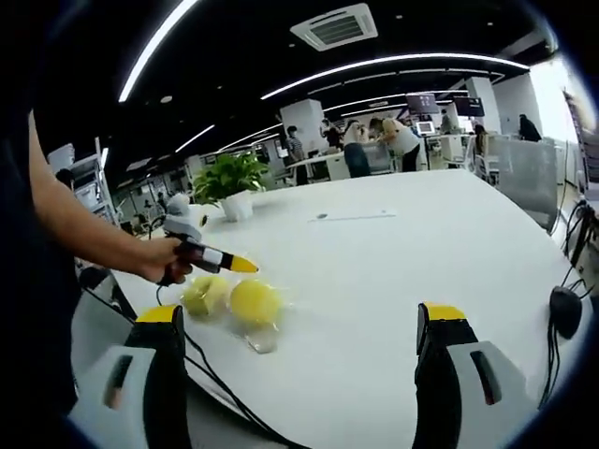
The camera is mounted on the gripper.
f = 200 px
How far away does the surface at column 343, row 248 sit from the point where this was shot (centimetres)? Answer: 45.0 centimetres
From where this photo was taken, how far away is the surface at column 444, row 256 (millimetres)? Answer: 303 millimetres
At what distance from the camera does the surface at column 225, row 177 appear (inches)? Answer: 31.6 inches
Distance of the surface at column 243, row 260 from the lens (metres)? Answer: 0.320 metres
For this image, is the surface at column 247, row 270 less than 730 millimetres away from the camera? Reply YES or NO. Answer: YES
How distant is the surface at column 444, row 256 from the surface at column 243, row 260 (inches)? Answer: 14.7 inches
